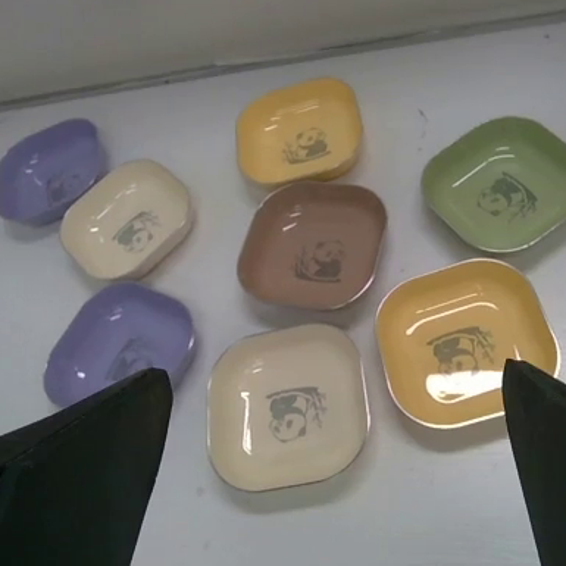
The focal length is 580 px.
To push the pale green plate at [507, 181] out of the shot without it ever being centred, should the camera turn right or left?
[A] right
[B] left
Answer: [B]
Would swinging the camera right bring the purple plate at [128, 328] closer to the middle of the image?
[A] no
[B] yes
Answer: [A]
